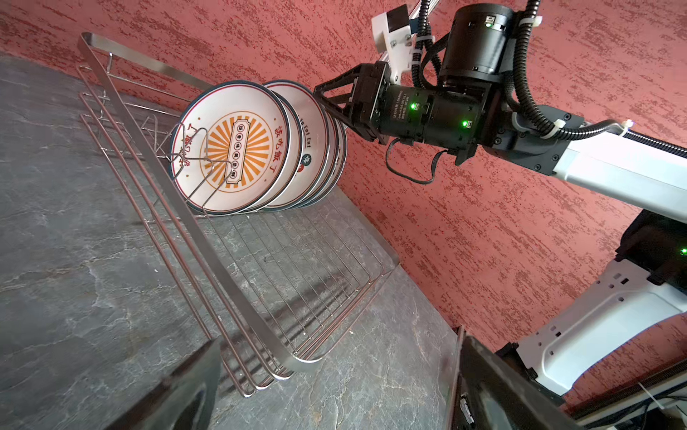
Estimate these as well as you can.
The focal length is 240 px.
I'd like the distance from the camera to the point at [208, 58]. About 19.2 in from the camera.
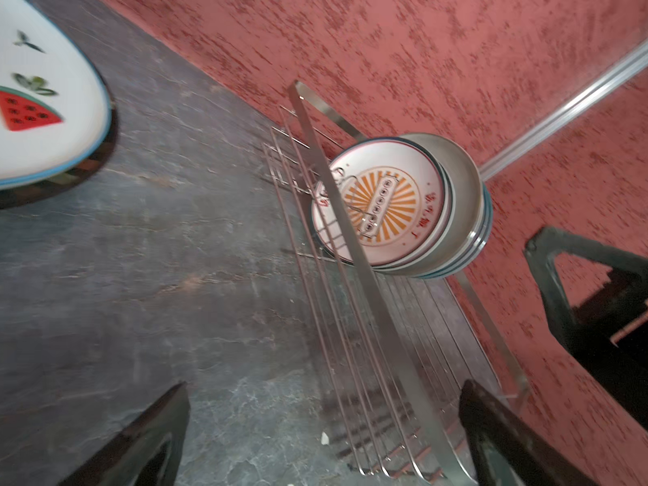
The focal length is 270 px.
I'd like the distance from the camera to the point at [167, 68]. About 14.1 in from the camera.
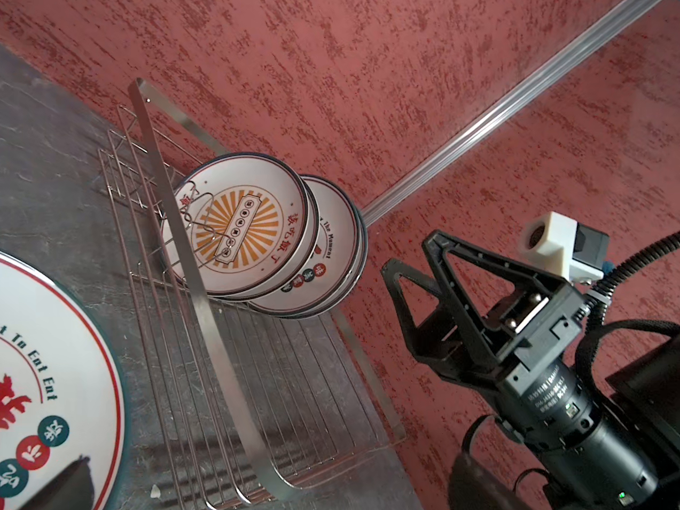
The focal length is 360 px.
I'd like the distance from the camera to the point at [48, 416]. About 7.5 in from the camera.
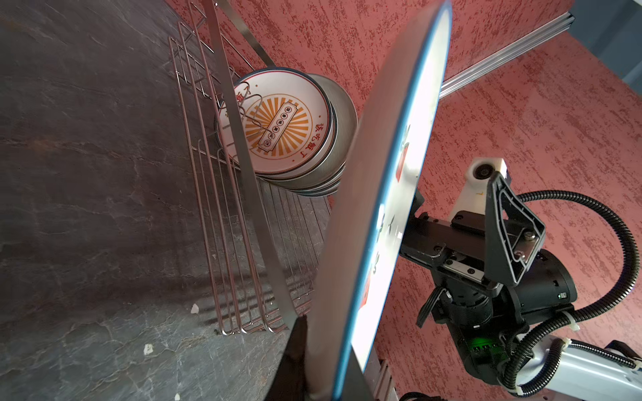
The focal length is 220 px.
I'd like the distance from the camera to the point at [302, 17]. About 19.5 in from the camera.
